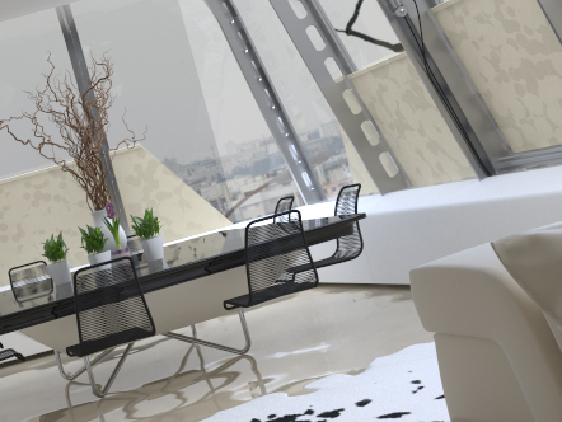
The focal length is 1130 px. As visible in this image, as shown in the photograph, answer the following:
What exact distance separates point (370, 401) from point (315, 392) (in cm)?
56

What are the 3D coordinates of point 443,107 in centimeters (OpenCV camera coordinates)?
(108, -70, 778)

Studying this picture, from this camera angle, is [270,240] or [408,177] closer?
[270,240]

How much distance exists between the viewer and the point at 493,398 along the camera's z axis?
8.58 ft

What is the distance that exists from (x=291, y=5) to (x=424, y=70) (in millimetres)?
2108

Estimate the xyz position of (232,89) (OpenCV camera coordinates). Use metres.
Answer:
(-0.47, -1.16, 10.79)

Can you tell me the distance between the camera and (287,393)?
5.97m

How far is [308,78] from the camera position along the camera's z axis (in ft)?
32.8

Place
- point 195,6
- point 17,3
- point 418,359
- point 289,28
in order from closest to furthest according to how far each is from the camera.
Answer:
point 418,359
point 17,3
point 289,28
point 195,6

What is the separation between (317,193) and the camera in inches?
440

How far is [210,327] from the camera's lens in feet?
31.3

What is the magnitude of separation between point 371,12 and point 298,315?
2389mm

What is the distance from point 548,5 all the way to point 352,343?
2.28 m

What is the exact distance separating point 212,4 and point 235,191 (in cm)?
188

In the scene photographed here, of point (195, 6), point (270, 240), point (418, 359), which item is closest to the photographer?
point (418, 359)

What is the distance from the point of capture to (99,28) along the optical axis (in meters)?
10.4

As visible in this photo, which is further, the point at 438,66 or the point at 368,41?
the point at 368,41

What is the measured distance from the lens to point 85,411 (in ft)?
22.8

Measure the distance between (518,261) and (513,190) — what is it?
502 cm

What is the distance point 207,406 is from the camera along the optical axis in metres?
6.16

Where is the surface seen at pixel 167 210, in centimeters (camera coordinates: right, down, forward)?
(-111, -1, 1094)

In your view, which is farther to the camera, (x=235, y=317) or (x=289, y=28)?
(x=235, y=317)

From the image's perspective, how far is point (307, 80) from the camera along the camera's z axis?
33.0ft
